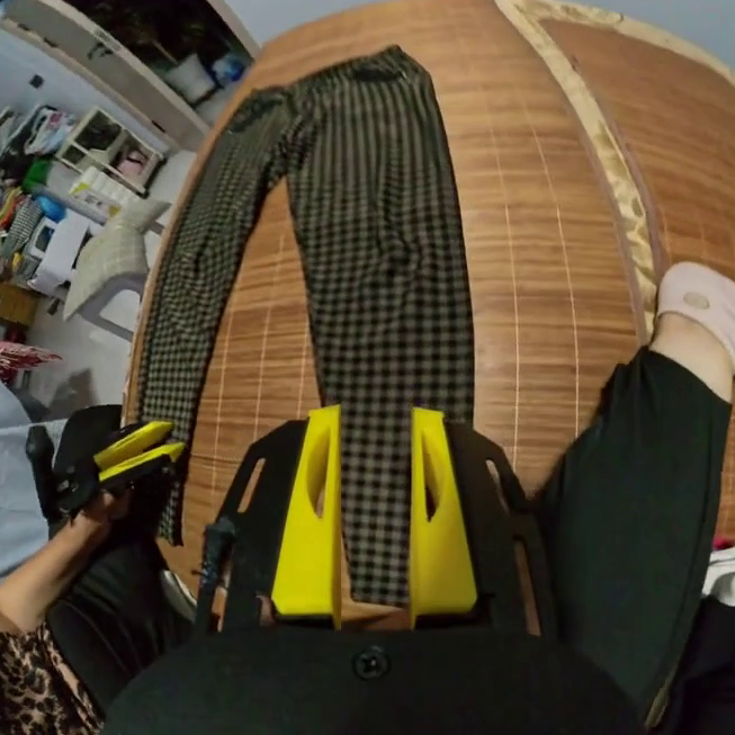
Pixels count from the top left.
Prompt: What depth does the camera see pixel (419, 161) at, in centimeters?
Response: 43.6

Prompt: distance camera pixel (205, 235)
Use centimeters.
Response: 53.6

Prompt: Of pixel (206, 269) and pixel (614, 242), which is a longer way from the camera?
Response: pixel (206, 269)

Prompt: Can you tell how far pixel (189, 527) is from the camera, in centimeters?
Response: 41.7

Prompt: How far away from the viewer does pixel (244, 311) sit, in centimeters?
Response: 46.5

Prompt: i need the depth for pixel (190, 270)
Use centimeters.
Response: 52.8

Prompt: Pixel (244, 311) is how far from pixel (190, 270), in centimeters?
Response: 17.9

